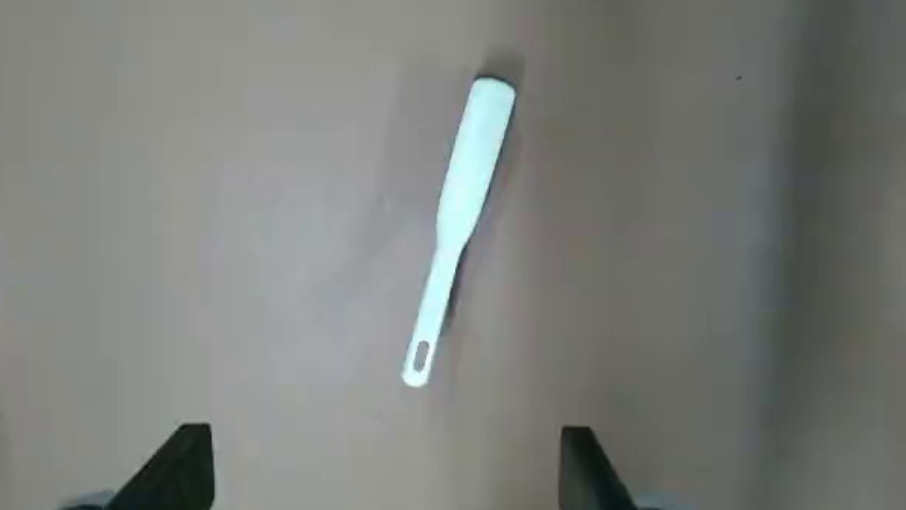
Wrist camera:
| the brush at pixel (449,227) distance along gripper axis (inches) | 14.8 |
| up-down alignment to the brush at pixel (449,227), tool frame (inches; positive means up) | +0.7 |
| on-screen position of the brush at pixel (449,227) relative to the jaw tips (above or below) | above |
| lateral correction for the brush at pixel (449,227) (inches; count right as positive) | +1.1 |
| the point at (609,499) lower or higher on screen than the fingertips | lower |
